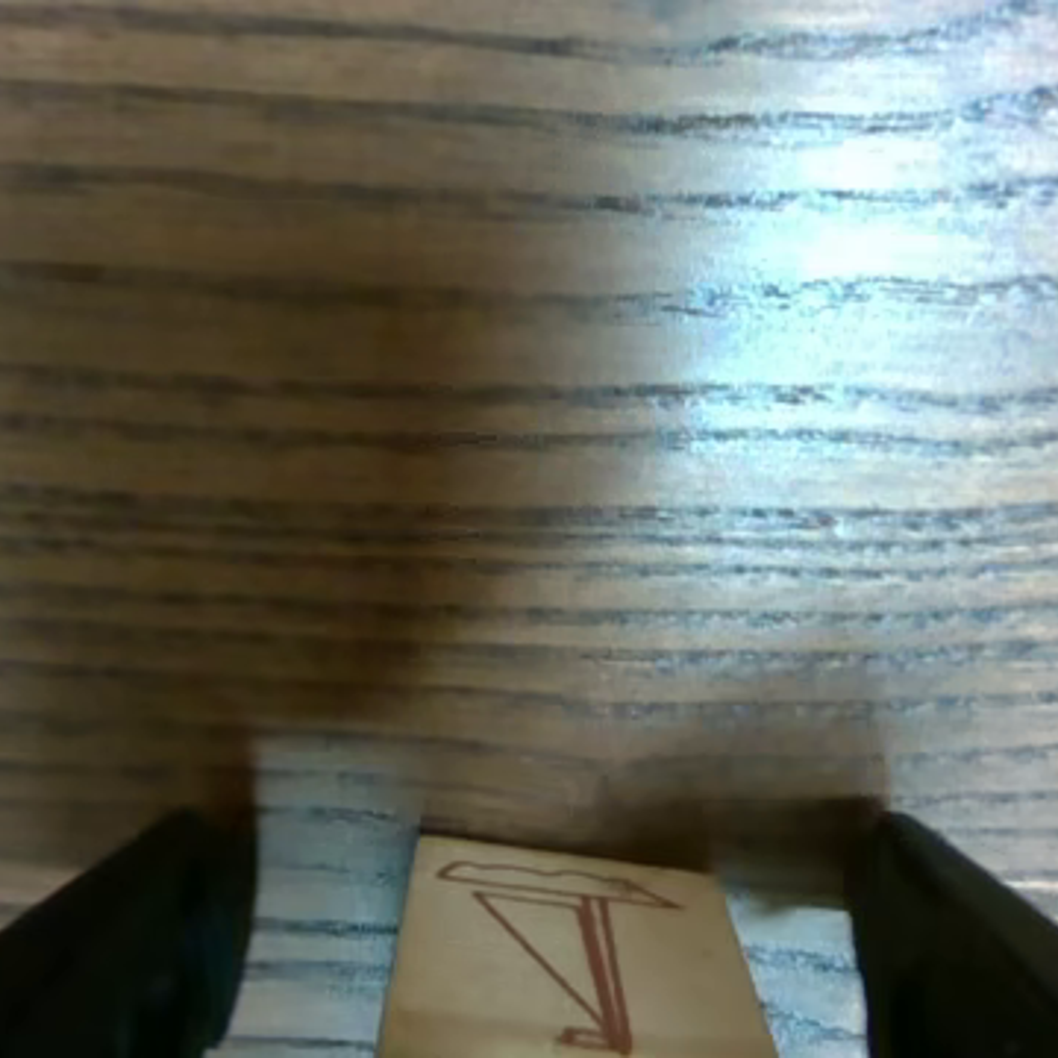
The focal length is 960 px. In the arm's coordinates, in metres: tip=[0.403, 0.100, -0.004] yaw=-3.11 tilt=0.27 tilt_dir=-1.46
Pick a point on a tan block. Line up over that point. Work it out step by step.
Tan block: at (568, 956)
Where the gripper would land: (507, 869)
Offset right in the image ≈ 0.006 m
Offset up in the image ≈ 0.000 m
Image right, in the arm's axes = (cos(yaw), sin(yaw)) = (cos(-3.11), sin(-3.11)) = (-1.000, -0.032)
Image up, in the arm's axes = (-sin(yaw), cos(yaw)) = (0.032, -1.000)
Move = offset right × image right + offset up × image up = 0.006 × (-1.000, -0.032) + 0.000 × (0.032, -1.000) = (-0.006, 0.000) m
Target = tip + move = (0.403, 0.100) + (-0.006, 0.000) = (0.397, 0.100) m
Length of the move = √((-0.006)² + 0.000²) = 0.006 m
Lined up already (within 0.02 m)? 0.006 < 0.02, so yes
